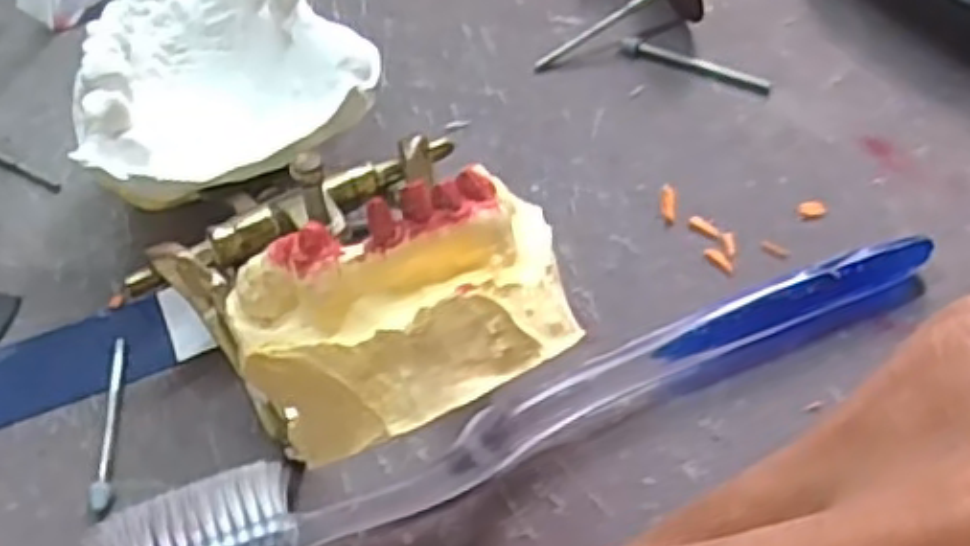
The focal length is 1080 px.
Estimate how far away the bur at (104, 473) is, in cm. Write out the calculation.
Edges: (116, 338), (98, 521)
Real span ≈ 4.0 cm
Span in the image = √((116 − 98)² + (521 − 338)²) = 184 px
Distance = focal length × real span ÷ span in the image = 1080 × 4.0 ÷ 184 = 23.5 cm
